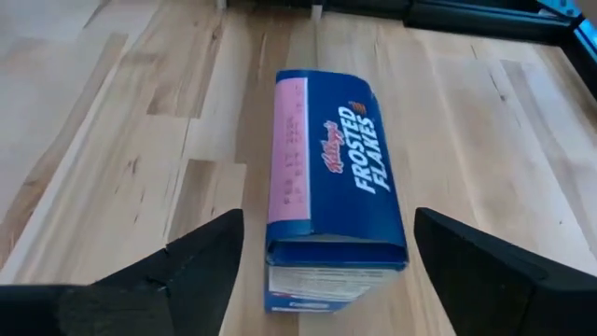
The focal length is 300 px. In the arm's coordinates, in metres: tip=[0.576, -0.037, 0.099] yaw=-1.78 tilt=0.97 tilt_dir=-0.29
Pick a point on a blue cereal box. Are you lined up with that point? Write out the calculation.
Blue cereal box: at (337, 253)
Going straight down, the gripper lands at: (334, 220)
Error right in the picture ≈ -0.004 m
Error up in the picture ≈ -0.019 m
Picture right, in the arm's axes = (cos(yaw), sin(yaw)) = (cos(-1.78), sin(-1.78)) = (-0.208, -0.978)
Picture up, in the arm's axes = (-sin(yaw), cos(yaw)) = (0.978, -0.208)
Move = error right * picture right + error up * picture up = -0.004 * (-0.208, -0.978) + (-0.019) * (0.978, -0.208) = (-0.018, 0.008) m
Goal = tip + move = (0.576, -0.037) + (-0.018, 0.008) = (0.558, -0.029) m
Length of the move = sqrt((-0.018)^2 + 0.008^2) = 0.01970 m
Lined up (within 0.02 m)? 0.01970 < 0.02, so yes
